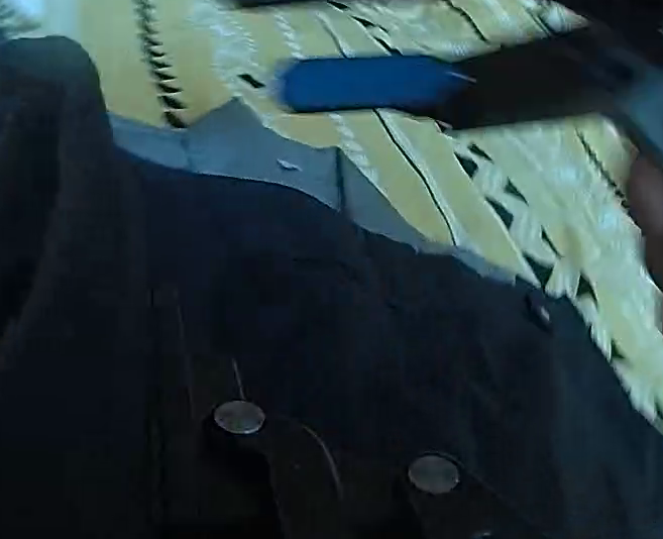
Prompt: Check which of the point at [377, 291] and the point at [574, 214] is farther from the camera. Answer in a sentence.
Response: Given the point at [377, 291] and the point at [574, 214], the farther one from the lens is the point at [574, 214].

Prompt: From this vantage point, how far off is the point at [374, 403]? [inches] Answer in a sentence.
Response: From the viewpoint of this photo, the point at [374, 403] is 11.3 in away.

Prompt: Which is nearer to us in this shot, the point at [587, 223] or the point at [247, 33]? Answer in a sentence.
Response: Looking at the point at [587, 223] and the point at [247, 33], what sits nearer the lens is the point at [247, 33].

Prompt: Could you estimate how far the point at [293, 301] is from the camera? [inches] Answer in a sentence.
Response: The scene depth at the point at [293, 301] is 11.8 in.

